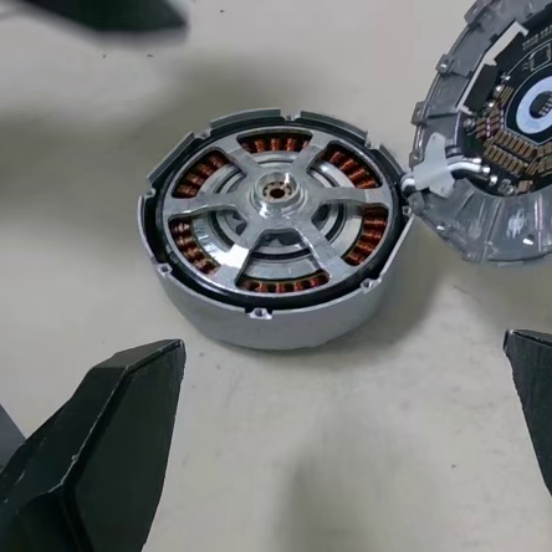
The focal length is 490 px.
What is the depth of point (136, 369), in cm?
7.8
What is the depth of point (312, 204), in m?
0.17
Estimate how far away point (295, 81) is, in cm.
24.0
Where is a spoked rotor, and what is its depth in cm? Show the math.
Pixel: (272, 215)
Edge pixels: (156, 263), (400, 194)
Span in pixels = √((400 − 156)² + (263 − 194)²) = 254 px
Real span ≈ 8.7 cm
Distance from the camera = focal length × real span / span in pixels = 490 × 8.7 / 254 = 16.8 cm
